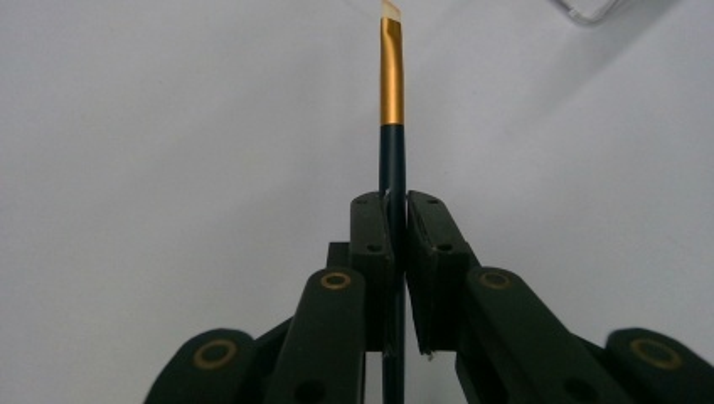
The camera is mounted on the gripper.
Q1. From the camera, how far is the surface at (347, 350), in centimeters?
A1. 5.3 cm

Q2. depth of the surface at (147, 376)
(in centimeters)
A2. 13.9 cm

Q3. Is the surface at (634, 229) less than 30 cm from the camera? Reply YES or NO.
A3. YES

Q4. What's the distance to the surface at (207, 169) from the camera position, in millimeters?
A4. 156 mm

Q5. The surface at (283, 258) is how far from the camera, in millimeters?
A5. 147 mm

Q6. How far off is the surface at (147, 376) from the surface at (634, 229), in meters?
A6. 0.198 m

